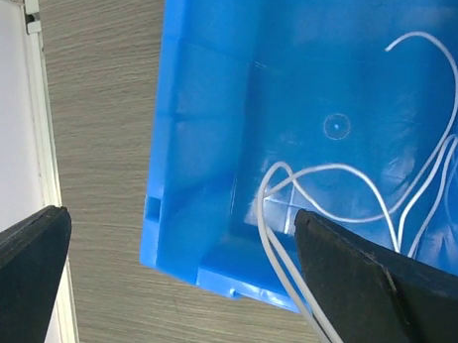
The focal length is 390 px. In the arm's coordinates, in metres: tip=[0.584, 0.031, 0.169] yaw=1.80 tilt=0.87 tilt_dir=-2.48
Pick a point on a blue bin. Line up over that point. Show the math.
Blue bin: at (284, 16)
Going straight down, the gripper lands at: (270, 171)
Gap right in the image ≈ 0.008 m
Gap up in the image ≈ 0.104 m
Image right, in the arm's axes = (cos(yaw), sin(yaw)) = (cos(1.80), sin(1.80)) = (-0.227, 0.974)
Image up, in the arm's axes = (-sin(yaw), cos(yaw)) = (-0.974, -0.227)
Move = gap right × image right + gap up × image up = 0.008 × (-0.227, 0.974) + 0.104 × (-0.974, -0.227) = (-0.103, -0.016) m
New position = tip + move = (0.584, 0.031) + (-0.103, -0.016) = (0.481, 0.015) m
Distance to move = √((-0.103)² + (-0.016)²) = 0.104 m
Lined up before moving (within 0.02 m)? 0.104 ≥ 0.02, so no
